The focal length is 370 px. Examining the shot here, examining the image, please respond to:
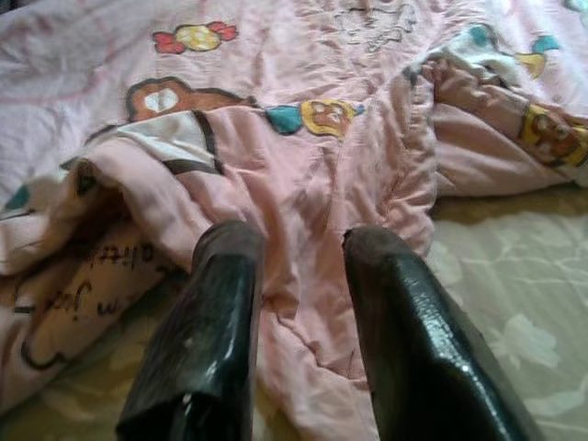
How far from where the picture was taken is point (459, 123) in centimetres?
36.8

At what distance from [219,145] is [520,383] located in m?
0.312

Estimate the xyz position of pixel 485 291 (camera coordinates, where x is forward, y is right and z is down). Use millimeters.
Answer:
(322, 175, 66)

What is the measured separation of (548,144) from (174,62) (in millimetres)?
450

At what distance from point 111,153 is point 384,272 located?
21.4 centimetres

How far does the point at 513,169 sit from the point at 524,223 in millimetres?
57

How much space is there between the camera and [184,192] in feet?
0.841

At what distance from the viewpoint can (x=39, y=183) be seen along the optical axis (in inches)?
11.33

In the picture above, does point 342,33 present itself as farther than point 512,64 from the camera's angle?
Yes

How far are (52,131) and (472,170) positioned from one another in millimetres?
445

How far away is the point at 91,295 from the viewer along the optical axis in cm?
24.9

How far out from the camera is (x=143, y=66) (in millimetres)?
471

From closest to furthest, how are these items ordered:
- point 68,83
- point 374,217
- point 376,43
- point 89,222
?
point 89,222 < point 374,217 < point 68,83 < point 376,43

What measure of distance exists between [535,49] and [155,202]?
1.912 ft

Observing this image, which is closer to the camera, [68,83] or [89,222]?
[89,222]

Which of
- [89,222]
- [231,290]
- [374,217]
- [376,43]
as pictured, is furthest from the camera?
[376,43]

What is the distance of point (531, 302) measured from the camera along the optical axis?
0.316 metres

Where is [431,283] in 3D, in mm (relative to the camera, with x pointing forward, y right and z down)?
(66, 26, 12)

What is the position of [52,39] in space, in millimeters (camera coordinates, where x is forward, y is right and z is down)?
(445, -286, -217)

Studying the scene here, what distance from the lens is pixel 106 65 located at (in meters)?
0.462

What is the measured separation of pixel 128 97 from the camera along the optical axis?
17.25 inches

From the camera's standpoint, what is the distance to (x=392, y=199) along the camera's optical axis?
12.74 inches

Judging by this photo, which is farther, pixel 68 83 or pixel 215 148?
pixel 68 83
